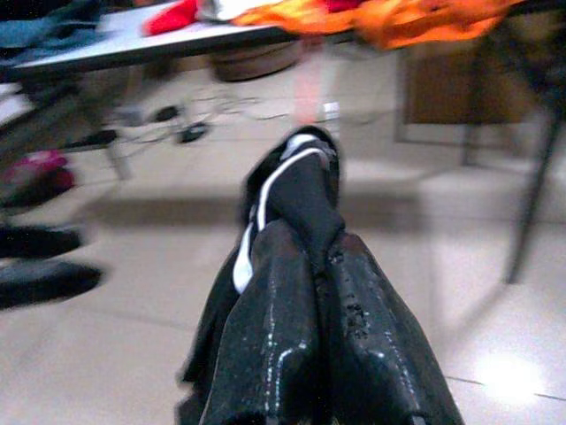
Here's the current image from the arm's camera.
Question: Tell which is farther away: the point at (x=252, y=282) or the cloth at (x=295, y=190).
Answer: cloth at (x=295, y=190)

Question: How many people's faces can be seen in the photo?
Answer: There are no faces in view.

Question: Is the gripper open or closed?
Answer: Closed

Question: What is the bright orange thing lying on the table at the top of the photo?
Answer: It is a piece of orange cloth or clothing.

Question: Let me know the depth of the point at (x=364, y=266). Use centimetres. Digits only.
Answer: 7.1

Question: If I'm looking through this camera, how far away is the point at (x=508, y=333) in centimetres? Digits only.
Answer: 78.6

